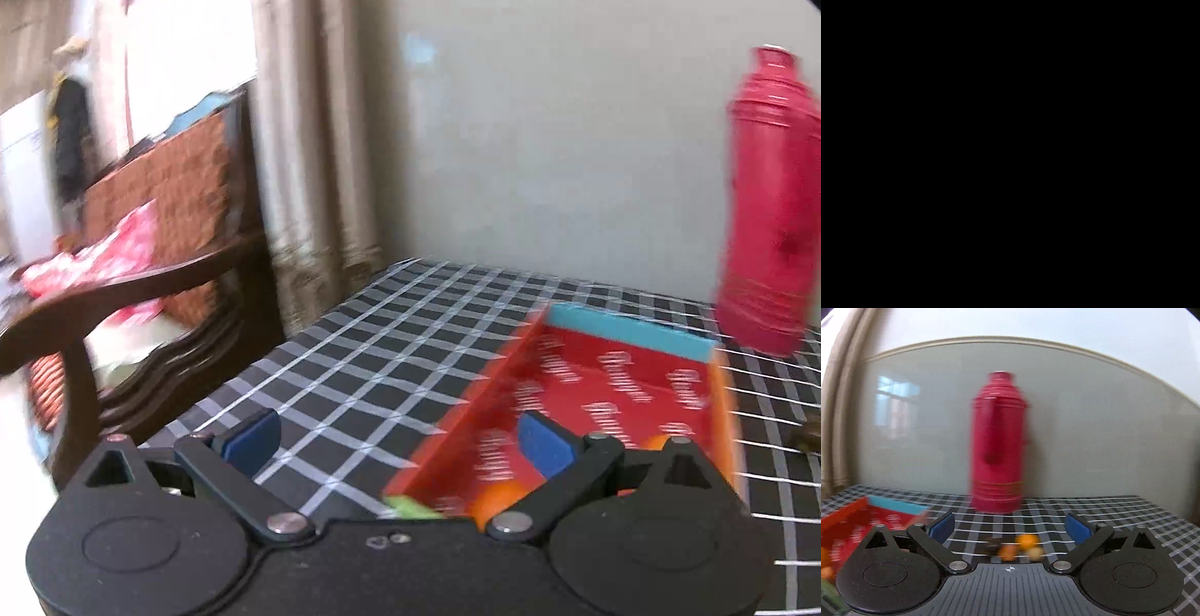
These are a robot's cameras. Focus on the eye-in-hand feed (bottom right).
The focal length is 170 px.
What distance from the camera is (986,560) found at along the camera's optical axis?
9.78 inches

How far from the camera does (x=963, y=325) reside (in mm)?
471

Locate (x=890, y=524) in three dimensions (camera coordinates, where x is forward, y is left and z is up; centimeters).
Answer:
(29.5, 24.7, -10.8)

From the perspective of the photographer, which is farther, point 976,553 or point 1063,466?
point 1063,466

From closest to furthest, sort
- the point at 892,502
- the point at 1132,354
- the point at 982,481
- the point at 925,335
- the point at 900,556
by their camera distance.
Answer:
the point at 900,556 < the point at 892,502 < the point at 982,481 < the point at 925,335 < the point at 1132,354

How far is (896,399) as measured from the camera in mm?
494

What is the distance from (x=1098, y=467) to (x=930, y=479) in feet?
1.892

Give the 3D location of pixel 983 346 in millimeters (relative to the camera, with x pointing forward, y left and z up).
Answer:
(486, 92, 425)

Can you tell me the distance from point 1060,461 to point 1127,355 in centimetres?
59.6

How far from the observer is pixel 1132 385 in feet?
1.735

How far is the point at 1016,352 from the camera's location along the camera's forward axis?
1.625ft

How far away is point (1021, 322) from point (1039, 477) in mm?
579

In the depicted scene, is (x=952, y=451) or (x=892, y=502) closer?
(x=892, y=502)

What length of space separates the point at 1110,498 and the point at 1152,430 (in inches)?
14.74

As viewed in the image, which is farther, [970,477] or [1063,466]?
[1063,466]

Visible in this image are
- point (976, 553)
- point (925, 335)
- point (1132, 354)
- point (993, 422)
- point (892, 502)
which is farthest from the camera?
point (1132, 354)

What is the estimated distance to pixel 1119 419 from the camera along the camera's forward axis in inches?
21.59

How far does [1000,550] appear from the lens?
0.840 feet

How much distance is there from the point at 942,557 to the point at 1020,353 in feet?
2.019

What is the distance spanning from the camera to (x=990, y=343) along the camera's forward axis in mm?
485

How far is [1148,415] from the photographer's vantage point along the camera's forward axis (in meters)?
0.552

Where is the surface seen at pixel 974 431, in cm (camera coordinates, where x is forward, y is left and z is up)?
(41.1, 8.6, 9.9)

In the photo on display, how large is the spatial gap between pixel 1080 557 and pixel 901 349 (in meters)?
0.782
